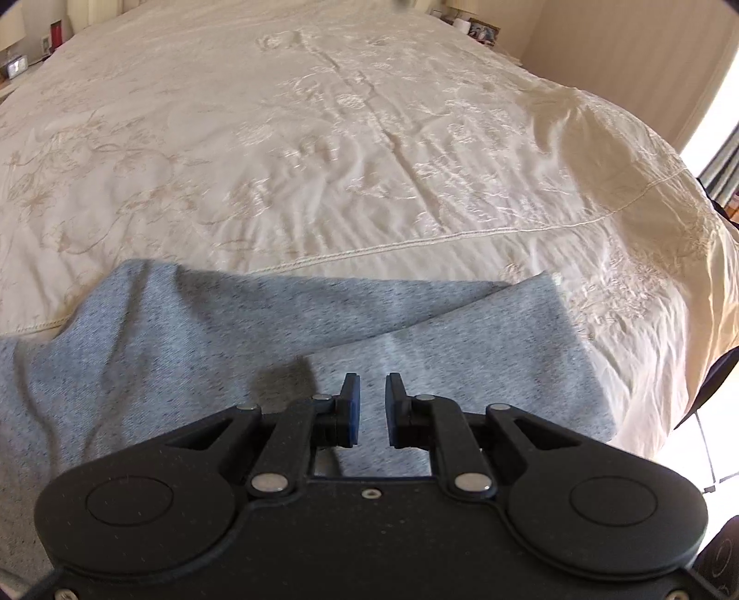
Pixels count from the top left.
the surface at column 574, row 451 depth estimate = 6.3 centimeters
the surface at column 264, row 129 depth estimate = 38.5 centimeters
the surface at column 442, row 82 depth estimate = 64.6 centimeters
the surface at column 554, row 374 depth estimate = 25.9 centimeters
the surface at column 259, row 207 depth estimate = 30.8 centimeters
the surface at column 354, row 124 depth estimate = 43.5 centimeters
